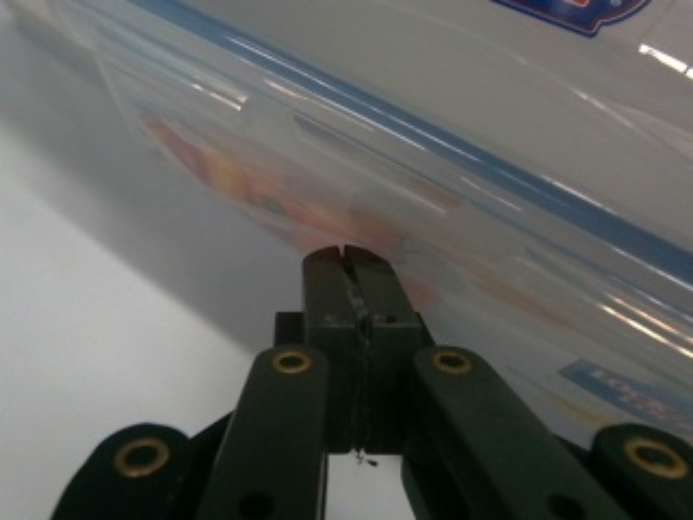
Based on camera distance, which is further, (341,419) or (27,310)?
(27,310)

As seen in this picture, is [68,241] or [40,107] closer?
[68,241]

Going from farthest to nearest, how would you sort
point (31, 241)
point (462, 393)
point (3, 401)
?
point (31, 241) → point (3, 401) → point (462, 393)

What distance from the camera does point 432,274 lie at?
0.437 feet

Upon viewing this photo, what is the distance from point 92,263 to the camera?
14.7cm

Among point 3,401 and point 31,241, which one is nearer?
point 3,401

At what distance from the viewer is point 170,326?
0.140 meters

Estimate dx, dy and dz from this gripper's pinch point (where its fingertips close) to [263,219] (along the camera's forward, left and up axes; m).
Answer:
(0.046, 0.027, 0.020)

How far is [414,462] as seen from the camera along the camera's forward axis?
7.5cm

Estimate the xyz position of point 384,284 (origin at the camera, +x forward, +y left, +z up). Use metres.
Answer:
(0.092, -0.007, -0.005)

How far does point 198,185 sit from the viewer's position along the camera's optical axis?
0.543ft

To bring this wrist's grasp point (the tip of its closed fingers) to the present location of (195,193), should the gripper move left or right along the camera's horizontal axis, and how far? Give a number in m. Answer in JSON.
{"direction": "left", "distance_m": 0.052}

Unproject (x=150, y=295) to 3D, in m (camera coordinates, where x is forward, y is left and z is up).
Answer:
(0.144, 0.062, -0.011)

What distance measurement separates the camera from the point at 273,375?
0.221 feet

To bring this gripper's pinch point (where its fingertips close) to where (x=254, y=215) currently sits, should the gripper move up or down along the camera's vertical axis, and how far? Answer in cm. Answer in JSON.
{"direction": "up", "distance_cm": 2.2}

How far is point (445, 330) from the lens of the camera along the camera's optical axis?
0.139m

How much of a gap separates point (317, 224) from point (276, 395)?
8.6cm

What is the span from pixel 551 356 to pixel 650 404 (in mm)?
24

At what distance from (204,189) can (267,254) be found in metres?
0.035

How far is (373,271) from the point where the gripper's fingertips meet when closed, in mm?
18

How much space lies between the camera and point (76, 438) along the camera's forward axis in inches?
4.81

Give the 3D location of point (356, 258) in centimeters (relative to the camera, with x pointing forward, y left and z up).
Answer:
(10.6, -0.2, 0.0)

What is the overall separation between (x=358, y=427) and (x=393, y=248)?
0.064 metres

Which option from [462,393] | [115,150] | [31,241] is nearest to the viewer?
[462,393]

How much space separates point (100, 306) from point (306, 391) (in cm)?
10.4

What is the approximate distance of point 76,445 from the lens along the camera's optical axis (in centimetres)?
12.1
